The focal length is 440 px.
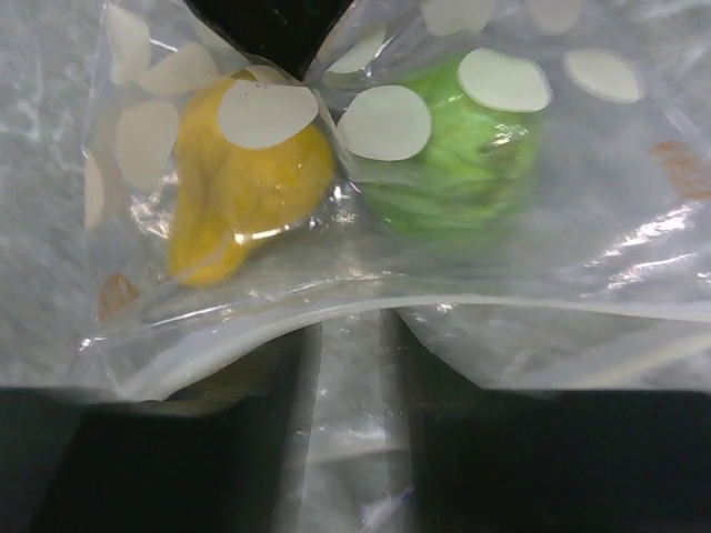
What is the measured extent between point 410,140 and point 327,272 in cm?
7.3

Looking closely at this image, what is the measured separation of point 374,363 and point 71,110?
0.197 meters

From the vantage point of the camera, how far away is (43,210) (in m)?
0.209

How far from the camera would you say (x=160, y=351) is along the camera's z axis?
190mm

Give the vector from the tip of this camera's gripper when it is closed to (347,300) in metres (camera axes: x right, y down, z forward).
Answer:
(-0.002, -0.003, 0.042)

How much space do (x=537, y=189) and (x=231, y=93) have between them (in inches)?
5.55

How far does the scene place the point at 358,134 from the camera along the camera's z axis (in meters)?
0.142

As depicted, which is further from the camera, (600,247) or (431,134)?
(600,247)

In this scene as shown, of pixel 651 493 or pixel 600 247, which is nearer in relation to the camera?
pixel 651 493

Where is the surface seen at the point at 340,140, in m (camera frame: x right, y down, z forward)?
(-0.008, -0.041, 0.145)

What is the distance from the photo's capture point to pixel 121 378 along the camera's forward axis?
0.191 meters

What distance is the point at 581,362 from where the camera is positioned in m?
0.190

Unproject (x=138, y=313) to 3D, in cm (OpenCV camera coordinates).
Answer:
(-10.0, 2.2, 19.2)

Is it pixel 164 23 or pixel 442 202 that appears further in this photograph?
pixel 164 23

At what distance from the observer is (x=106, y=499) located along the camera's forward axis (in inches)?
1.39

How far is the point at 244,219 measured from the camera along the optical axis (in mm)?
154

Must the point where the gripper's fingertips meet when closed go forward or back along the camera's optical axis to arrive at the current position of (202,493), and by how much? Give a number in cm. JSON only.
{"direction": "back", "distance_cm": 9.5}

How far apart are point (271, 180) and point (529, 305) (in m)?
0.125

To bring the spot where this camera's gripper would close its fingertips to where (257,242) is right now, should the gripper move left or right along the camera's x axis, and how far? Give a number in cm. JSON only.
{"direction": "left", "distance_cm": 3.4}

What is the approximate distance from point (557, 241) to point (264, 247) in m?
0.131

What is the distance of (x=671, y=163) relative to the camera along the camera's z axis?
20.7 cm

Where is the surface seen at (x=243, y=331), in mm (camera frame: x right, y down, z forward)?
(-51, 29, 186)

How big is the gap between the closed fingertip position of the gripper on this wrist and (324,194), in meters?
0.046

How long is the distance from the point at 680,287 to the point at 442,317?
0.109 meters

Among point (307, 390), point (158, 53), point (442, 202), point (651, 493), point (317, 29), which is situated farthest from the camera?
point (158, 53)

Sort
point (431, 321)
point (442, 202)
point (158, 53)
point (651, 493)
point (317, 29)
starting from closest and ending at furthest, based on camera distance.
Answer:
point (651, 493)
point (442, 202)
point (317, 29)
point (431, 321)
point (158, 53)

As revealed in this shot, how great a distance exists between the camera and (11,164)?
21.4cm
